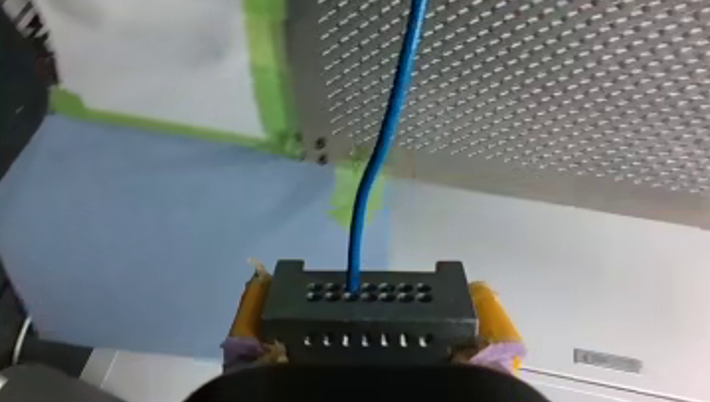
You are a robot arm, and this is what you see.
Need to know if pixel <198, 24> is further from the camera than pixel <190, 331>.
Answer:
no
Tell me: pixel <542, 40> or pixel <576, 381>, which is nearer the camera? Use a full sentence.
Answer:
From the camera's viewpoint, the closer of pixel <542, 40> and pixel <576, 381> is pixel <542, 40>.
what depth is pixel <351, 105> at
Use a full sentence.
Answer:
The camera sees pixel <351, 105> at a depth of 65.7 centimetres.
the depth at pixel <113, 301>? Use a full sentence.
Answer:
The estimated depth of pixel <113, 301> from the camera is 103.9 centimetres.
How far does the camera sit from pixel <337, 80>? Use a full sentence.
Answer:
Along the camera's viewing axis, pixel <337, 80> is 63.0 centimetres out.
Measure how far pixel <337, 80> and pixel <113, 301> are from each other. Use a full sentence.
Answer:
As the crow flies, pixel <337, 80> to pixel <113, 301> is 64.6 centimetres.
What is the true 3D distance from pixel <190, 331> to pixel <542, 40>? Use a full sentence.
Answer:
The straight-line distance between pixel <190, 331> and pixel <542, 40> is 80.3 centimetres.
